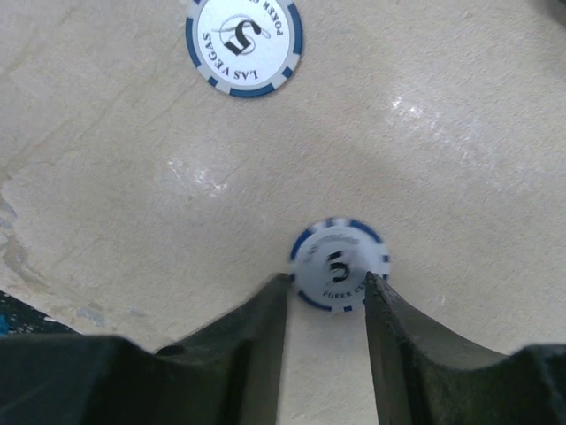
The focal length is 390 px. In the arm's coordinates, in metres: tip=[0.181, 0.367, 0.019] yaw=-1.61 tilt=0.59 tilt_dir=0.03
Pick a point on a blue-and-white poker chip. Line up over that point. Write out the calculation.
Blue-and-white poker chip: pixel (339, 251)
Spot straight below the gripper: (327, 277)
Gap right in the picture: about 0.005 m
Gap up in the picture: about 0.011 m
Picture right, in the arm's axes = (cos(yaw), sin(yaw)) = (cos(-1.61), sin(-1.61)) = (-0.039, -0.999)
Picture up, in the arm's axes = (-sin(yaw), cos(yaw)) = (0.999, -0.039)
Move = gap right * picture right + gap up * picture up = 0.005 * (-0.039, -0.999) + 0.011 * (0.999, -0.039) = (0.011, -0.005) m
Target = tip + move = (0.181, 0.367) + (0.011, -0.005) = (0.192, 0.362) m
Distance to move = sqrt(0.011^2 + (-0.005)^2) = 0.012 m
Lined up before the move (within 0.02 m)? 0.012 < 0.02, so yes
